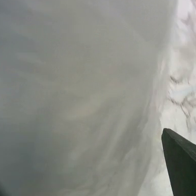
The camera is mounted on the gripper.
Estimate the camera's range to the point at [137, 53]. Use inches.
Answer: 12.0 inches
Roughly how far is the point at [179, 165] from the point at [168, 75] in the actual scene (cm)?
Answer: 22.7 centimeters
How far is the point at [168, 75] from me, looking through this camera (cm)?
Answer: 30.8 centimeters
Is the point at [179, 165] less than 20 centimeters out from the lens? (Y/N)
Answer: Y
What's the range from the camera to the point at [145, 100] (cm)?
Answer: 29.7 centimeters
